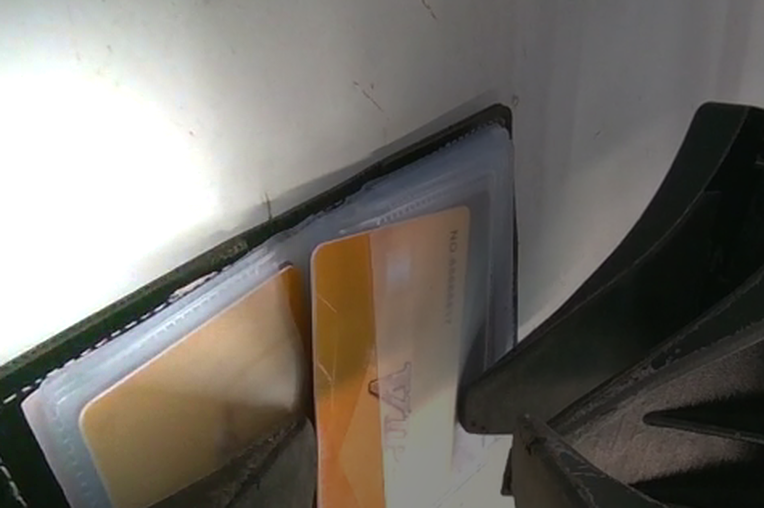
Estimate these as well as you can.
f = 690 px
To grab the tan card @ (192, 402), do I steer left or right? In this image, the tan card @ (192, 402) sits on the gripper's left.
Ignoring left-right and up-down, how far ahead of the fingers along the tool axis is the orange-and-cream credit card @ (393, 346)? Ignoring sideways offset, the orange-and-cream credit card @ (393, 346) is ahead of the fingertips along the approach axis by 2.3 cm.
